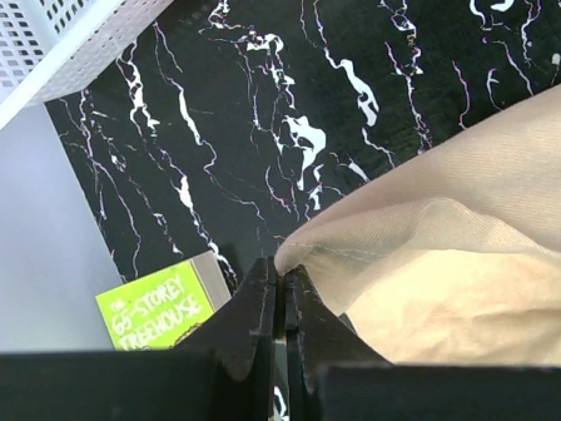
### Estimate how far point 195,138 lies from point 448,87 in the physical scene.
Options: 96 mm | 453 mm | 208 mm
208 mm

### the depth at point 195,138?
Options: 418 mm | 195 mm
418 mm

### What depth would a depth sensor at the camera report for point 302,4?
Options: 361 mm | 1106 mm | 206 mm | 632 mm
361 mm

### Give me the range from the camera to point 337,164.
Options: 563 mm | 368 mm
368 mm

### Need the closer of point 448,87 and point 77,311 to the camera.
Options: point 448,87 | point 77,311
point 448,87

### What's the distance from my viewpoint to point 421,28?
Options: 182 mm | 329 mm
329 mm

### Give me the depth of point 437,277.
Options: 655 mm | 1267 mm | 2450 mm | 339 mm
339 mm

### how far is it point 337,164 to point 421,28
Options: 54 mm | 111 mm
111 mm

